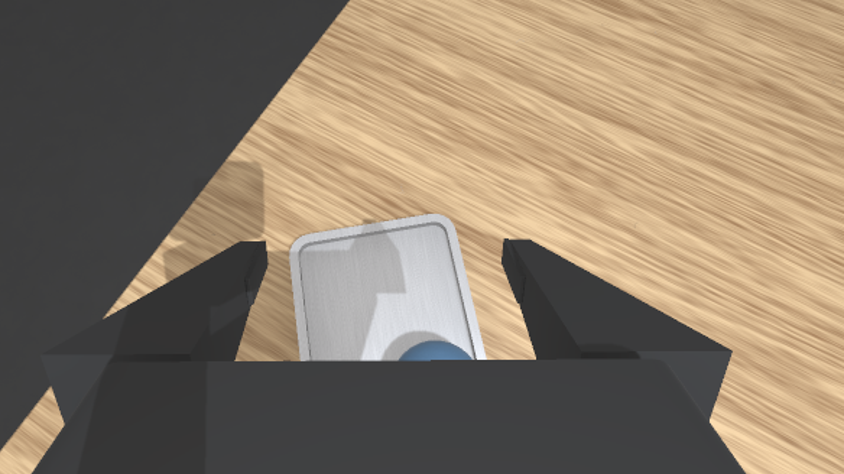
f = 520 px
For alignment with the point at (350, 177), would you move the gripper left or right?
I'd say left.
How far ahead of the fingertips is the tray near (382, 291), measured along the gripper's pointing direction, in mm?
Approximately 173 millimeters.
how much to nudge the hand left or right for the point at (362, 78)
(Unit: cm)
Just about 1.8 centimeters left.
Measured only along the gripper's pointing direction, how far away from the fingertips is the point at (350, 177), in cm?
About 24.0 centimeters.
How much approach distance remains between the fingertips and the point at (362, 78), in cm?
It's 30.6 centimeters.
